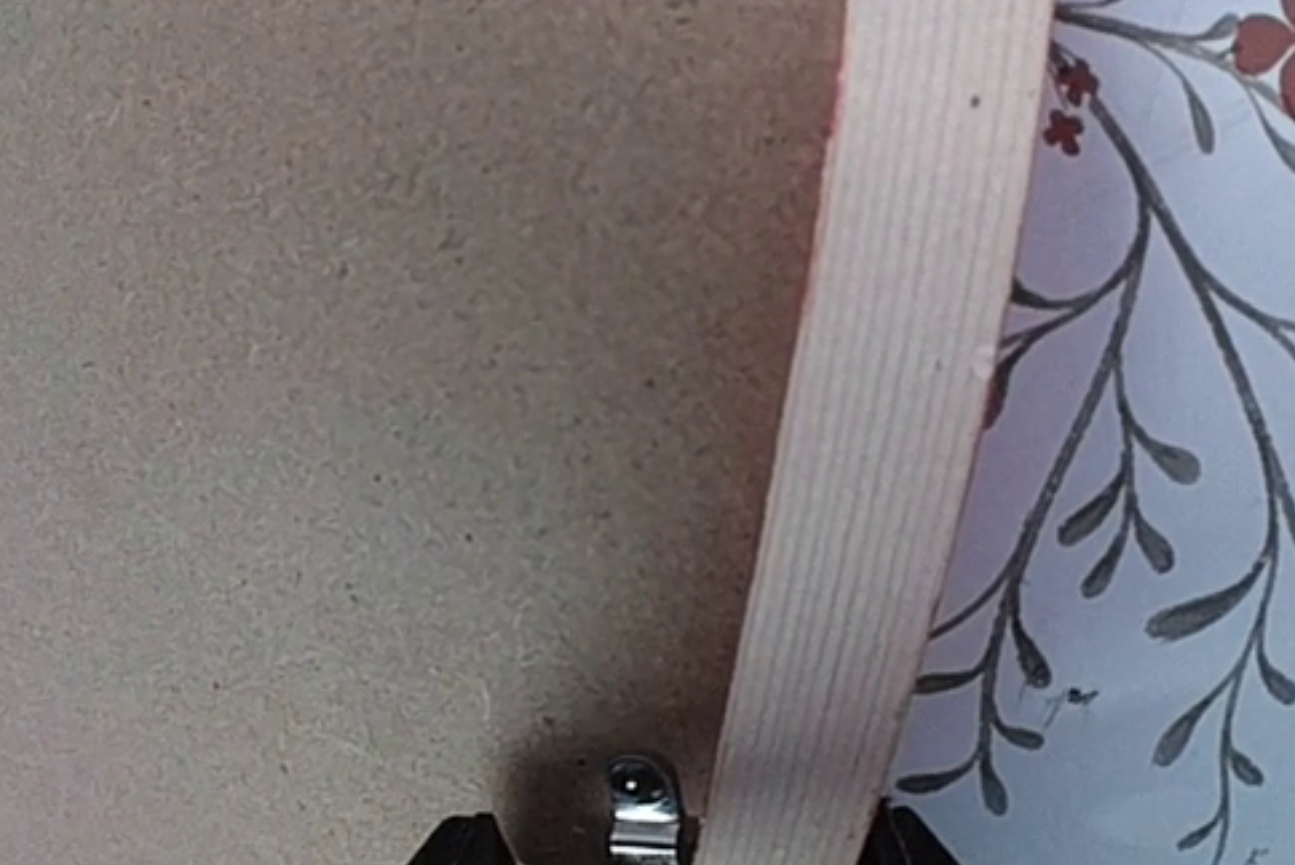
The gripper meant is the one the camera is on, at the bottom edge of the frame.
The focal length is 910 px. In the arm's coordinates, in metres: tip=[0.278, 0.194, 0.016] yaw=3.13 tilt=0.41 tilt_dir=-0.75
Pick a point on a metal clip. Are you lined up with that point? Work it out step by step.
Metal clip: pixel (643, 802)
Going straight down, the gripper lands at: (675, 856)
Gap right in the picture ≈ -0.007 m
Gap up in the picture ≈ 0.000 m
Picture right, in the arm's axes = (cos(yaw), sin(yaw)) = (cos(3.13), sin(3.13)) = (-1.000, 0.012)
Picture up, in the arm's axes = (-sin(yaw), cos(yaw)) = (-0.012, -1.000)
Move = gap right × picture right + gap up × picture up = -0.007 × (-1.000, 0.012) + 0.000 × (-0.012, -1.000) = (0.007, 0.000) m
Target = tip + move = (0.278, 0.194) + (0.007, 0.000) = (0.285, 0.194) m
Length of the move = √(0.007² + 0.000²) = 0.007 m
Lined up (within 0.02 m)? 0.007 < 0.02, so yes
